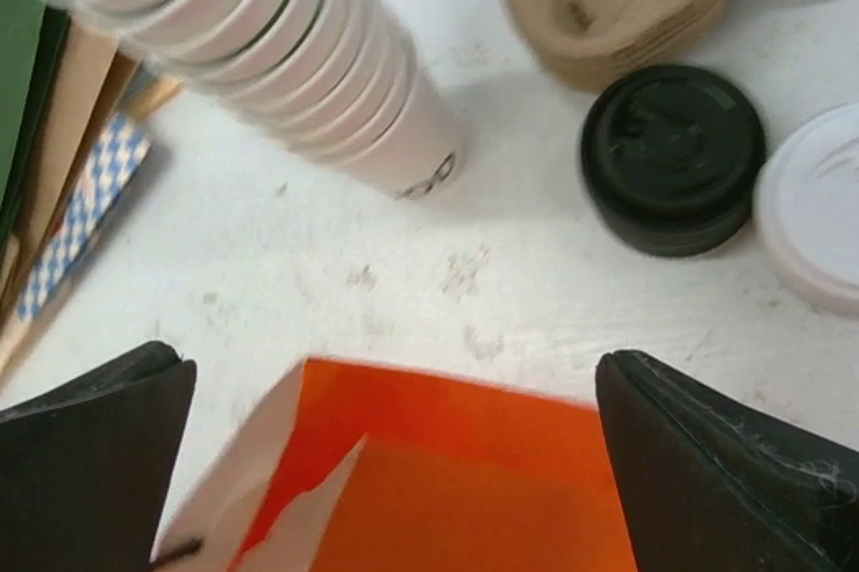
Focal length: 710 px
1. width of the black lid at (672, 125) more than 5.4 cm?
Yes
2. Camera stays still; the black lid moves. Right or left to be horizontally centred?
Left
